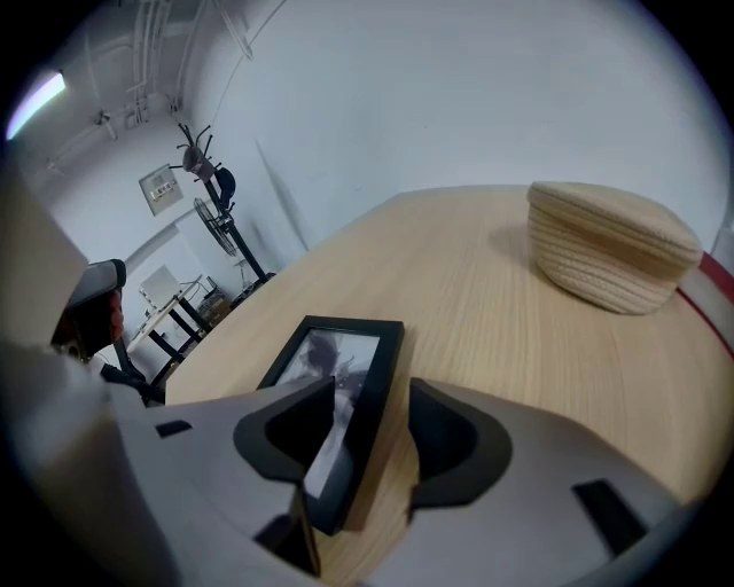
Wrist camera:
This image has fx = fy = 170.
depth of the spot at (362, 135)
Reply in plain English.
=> The estimated depth of the spot at (362, 135) from the camera is 64.7 centimeters.
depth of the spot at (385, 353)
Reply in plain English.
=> The estimated depth of the spot at (385, 353) from the camera is 13.1 centimeters.
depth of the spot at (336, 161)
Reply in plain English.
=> The estimated depth of the spot at (336, 161) from the camera is 80.8 centimeters.
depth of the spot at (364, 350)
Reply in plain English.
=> The estimated depth of the spot at (364, 350) from the camera is 14.1 centimeters.
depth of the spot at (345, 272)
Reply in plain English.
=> The estimated depth of the spot at (345, 272) from the camera is 28.3 centimeters.
